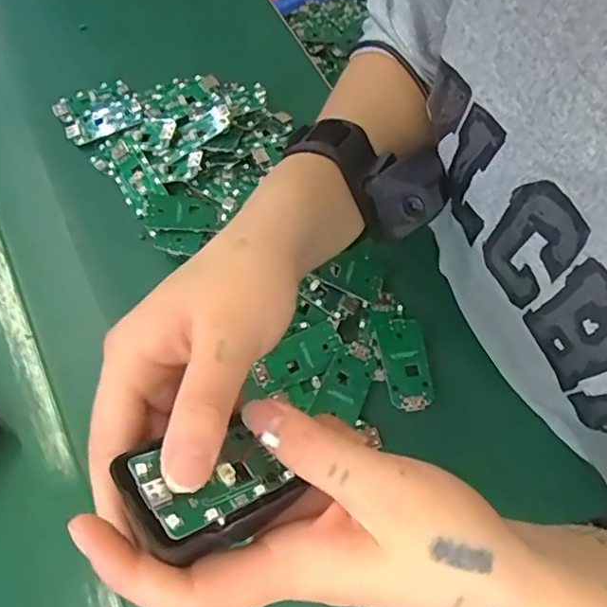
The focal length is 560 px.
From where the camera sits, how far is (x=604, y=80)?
0.646 feet

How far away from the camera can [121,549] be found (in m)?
0.17

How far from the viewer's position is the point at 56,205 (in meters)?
0.42

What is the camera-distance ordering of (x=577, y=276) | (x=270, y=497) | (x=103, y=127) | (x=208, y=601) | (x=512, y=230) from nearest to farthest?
(x=208, y=601)
(x=270, y=497)
(x=577, y=276)
(x=512, y=230)
(x=103, y=127)

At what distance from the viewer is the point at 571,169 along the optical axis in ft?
0.72

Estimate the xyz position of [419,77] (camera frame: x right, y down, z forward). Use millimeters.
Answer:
(67, -133, 336)

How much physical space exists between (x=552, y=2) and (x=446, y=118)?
7.4cm

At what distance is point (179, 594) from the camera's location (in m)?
0.17

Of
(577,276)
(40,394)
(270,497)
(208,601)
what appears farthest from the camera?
(40,394)

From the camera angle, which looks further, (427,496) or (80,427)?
(80,427)

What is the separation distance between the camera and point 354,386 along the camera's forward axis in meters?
0.38

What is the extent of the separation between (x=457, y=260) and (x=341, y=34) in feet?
2.12

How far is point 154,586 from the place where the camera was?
6.73 inches

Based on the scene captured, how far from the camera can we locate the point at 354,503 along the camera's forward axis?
190 millimetres

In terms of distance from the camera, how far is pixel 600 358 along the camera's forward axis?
24.2 centimetres

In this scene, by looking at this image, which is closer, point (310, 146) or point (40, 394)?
point (310, 146)

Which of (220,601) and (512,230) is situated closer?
(220,601)

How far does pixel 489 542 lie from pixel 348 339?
8.63 inches

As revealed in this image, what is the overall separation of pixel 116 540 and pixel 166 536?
0.02m

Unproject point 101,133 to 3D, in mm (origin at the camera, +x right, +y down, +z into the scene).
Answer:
(-167, -140, 457)

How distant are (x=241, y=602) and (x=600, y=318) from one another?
0.577 feet

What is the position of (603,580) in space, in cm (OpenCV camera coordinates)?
(10.9, 10.1, 20.9)

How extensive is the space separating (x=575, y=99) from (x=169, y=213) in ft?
0.95
